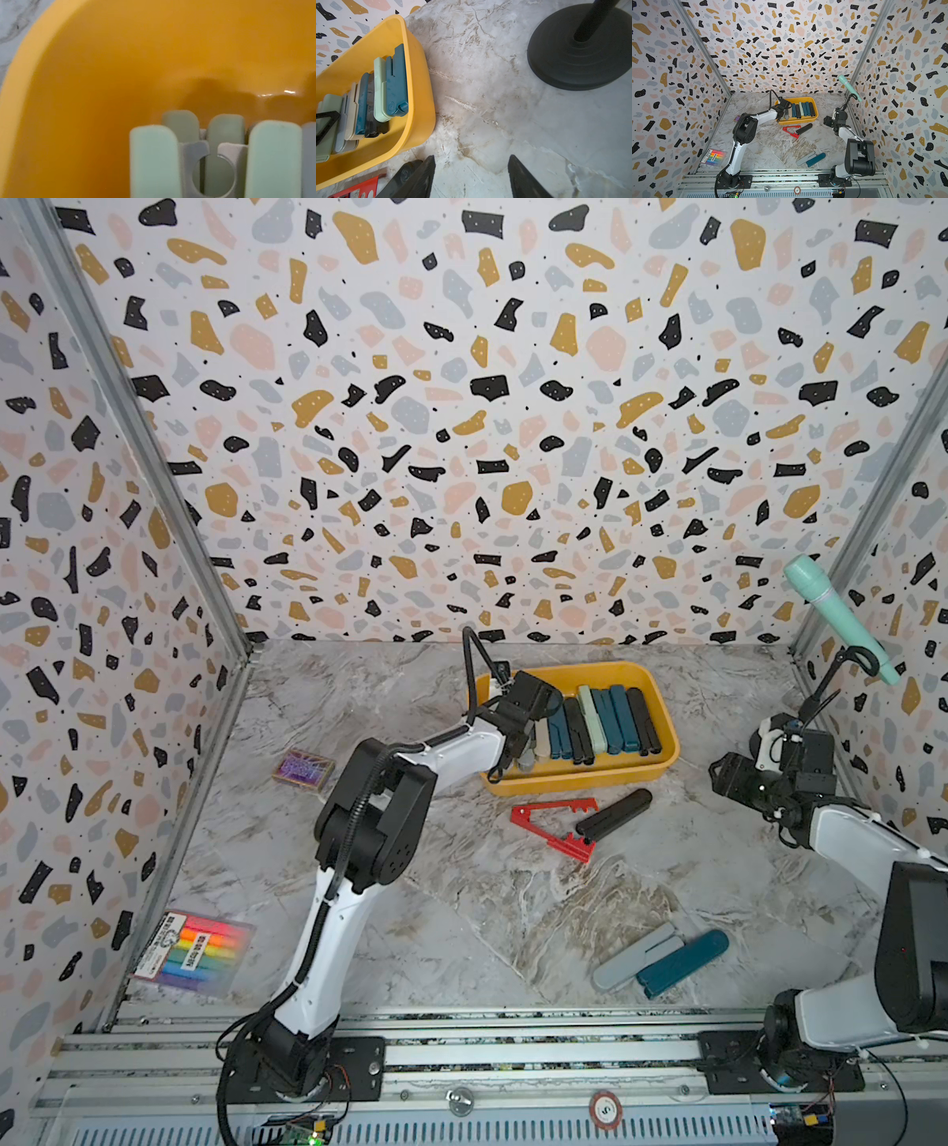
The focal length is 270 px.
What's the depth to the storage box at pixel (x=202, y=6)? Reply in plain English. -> 10.1 centimetres from the camera.
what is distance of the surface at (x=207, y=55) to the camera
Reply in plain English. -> Around 12.2 centimetres.
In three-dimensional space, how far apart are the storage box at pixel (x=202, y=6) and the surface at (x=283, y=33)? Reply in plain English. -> Around 3.6 centimetres.
